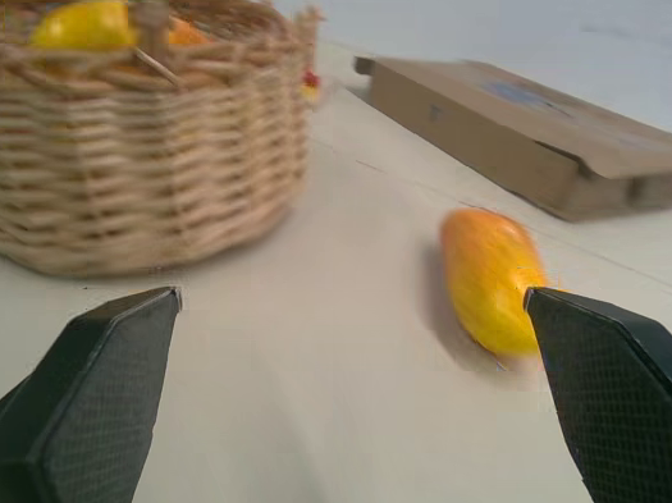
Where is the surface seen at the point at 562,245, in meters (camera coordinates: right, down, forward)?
(0.157, -0.004, 0.352)

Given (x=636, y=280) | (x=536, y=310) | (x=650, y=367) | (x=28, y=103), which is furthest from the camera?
(x=636, y=280)

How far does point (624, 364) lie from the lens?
0.070 metres

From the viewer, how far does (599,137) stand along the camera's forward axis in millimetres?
401

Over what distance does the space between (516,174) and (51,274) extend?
12.99 inches

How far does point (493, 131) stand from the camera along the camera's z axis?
0.417 meters

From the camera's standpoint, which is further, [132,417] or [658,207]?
[658,207]

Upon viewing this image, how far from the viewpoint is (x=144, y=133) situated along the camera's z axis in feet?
0.679

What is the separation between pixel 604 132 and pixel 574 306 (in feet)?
1.294

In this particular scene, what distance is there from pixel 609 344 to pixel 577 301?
15 millimetres

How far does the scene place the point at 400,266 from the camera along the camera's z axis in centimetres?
28.8

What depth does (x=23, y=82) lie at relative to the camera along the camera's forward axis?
0.616 feet

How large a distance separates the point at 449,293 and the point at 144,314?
18.7 centimetres

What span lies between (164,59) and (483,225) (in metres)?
0.166

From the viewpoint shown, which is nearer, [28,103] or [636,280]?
[28,103]

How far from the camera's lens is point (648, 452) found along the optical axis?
65 mm

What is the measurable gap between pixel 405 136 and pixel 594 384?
44.7 cm

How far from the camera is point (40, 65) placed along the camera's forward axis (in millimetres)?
187

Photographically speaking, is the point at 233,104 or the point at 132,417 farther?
the point at 233,104

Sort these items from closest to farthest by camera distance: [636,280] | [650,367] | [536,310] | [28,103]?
[650,367] → [536,310] → [28,103] → [636,280]

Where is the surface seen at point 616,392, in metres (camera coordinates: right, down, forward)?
(0.040, 0.020, 0.072)

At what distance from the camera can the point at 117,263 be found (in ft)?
0.744

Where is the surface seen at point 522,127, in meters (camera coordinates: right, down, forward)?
(0.149, -0.099, 0.407)
